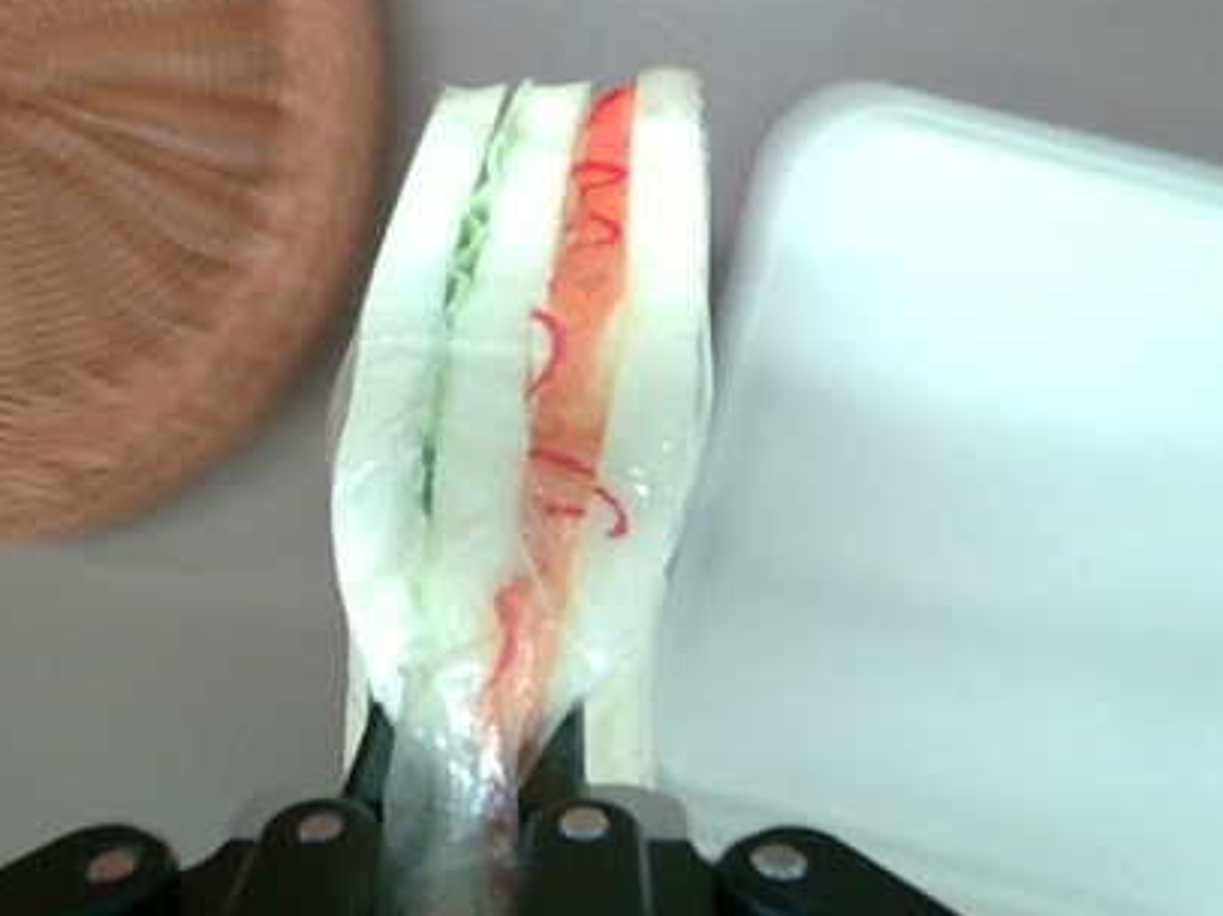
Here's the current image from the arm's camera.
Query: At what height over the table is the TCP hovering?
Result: roughly 23.5 cm
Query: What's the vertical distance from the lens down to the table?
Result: roughly 38.4 cm
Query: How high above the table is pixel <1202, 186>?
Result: roughly 0.0 cm
